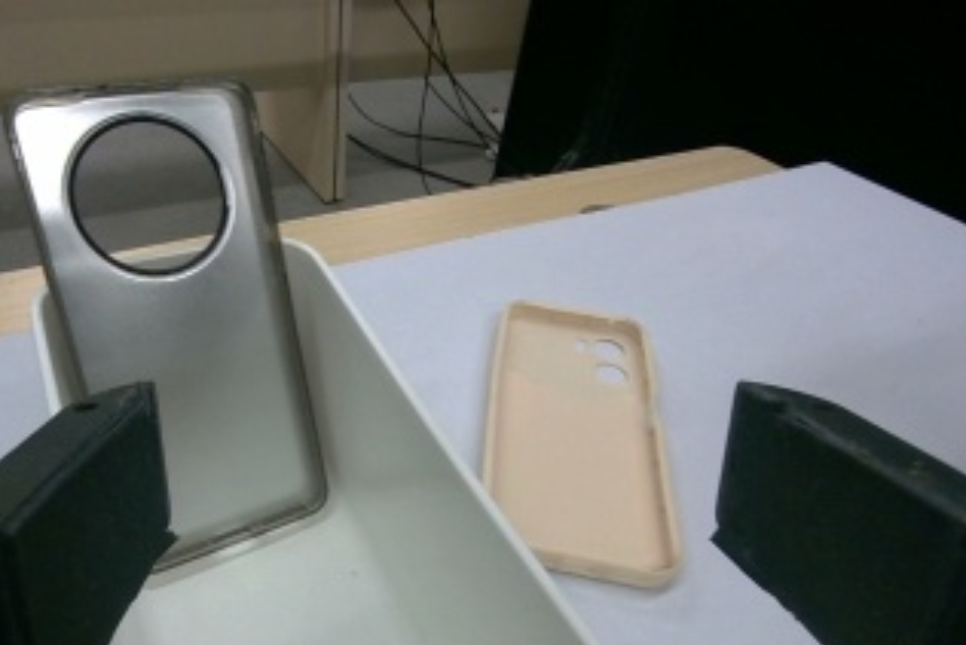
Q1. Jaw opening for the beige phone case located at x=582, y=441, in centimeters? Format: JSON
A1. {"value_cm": 8.6}

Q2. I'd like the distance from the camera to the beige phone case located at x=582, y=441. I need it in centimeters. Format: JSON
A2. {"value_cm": 31.3}

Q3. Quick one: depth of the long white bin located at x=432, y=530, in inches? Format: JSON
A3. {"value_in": 7.7}

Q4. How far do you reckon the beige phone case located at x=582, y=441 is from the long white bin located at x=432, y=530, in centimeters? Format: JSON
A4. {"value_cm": 14.2}

